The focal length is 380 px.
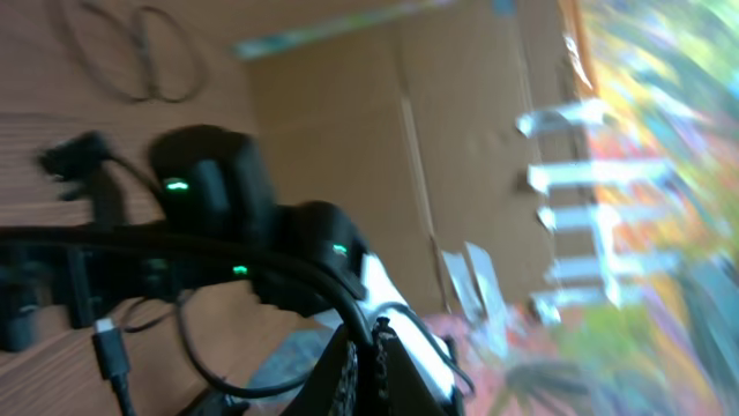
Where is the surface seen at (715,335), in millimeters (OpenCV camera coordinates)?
(883, 325, 953)

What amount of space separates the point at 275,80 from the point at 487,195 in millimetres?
672

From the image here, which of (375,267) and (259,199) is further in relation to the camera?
(375,267)

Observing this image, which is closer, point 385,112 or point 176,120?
point 176,120

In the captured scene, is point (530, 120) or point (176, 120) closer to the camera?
point (176, 120)

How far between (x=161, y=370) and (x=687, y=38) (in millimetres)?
1324

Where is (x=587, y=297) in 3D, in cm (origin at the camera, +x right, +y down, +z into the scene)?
(57.1, 23.5, 98.4)

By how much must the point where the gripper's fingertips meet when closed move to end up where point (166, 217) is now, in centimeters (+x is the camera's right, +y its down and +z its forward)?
(-14.5, -2.7, 17.2)

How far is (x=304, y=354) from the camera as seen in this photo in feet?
3.719

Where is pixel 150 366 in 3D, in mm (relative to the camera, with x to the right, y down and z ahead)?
(-344, 247, 581)

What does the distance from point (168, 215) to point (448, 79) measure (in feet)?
2.844

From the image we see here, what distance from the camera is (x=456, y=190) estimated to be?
1007 millimetres

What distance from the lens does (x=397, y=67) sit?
3.287 ft

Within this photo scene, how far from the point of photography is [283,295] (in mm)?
269

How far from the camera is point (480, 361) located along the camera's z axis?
41.29 inches

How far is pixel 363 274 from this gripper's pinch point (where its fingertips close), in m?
0.225

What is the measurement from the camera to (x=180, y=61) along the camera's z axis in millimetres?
791

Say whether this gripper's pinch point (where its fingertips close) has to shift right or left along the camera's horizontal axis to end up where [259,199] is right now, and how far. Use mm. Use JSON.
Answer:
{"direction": "left", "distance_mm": 80}

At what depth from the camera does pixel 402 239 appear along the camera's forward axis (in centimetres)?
104.9

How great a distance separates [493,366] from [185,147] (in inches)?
40.90

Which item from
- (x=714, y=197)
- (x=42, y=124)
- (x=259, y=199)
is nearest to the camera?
(x=259, y=199)

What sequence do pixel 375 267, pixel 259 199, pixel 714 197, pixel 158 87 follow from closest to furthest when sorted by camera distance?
pixel 259 199 < pixel 375 267 < pixel 158 87 < pixel 714 197

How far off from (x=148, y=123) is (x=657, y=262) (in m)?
1.205

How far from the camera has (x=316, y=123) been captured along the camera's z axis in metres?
1.056

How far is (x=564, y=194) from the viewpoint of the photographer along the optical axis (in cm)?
96.5

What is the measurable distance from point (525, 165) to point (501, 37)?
33.2 centimetres

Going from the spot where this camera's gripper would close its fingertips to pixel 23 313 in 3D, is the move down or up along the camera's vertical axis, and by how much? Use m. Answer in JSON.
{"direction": "down", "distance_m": 0.029}
